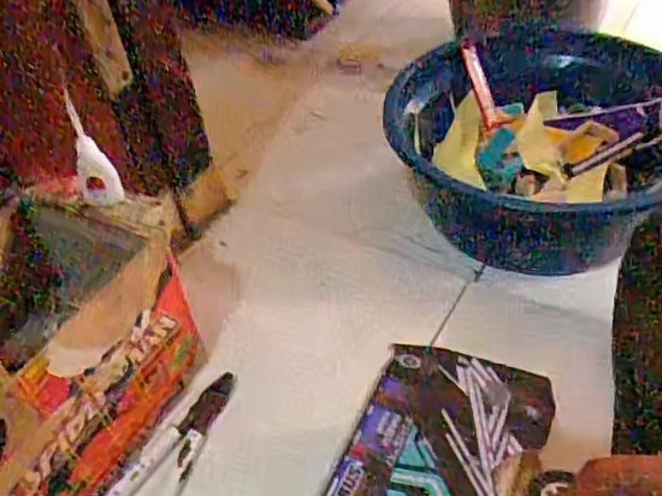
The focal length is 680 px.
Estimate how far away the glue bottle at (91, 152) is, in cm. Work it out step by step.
Edge pixels: (65, 87), (104, 205)
True size ≈ 10.5 cm
Apparent size = √((104 - 65)² + (205 - 87)²) = 124 px
Distance from the camera = focal length · true size / apparent size = 680 · 10.5 / 124 = 57.6 cm
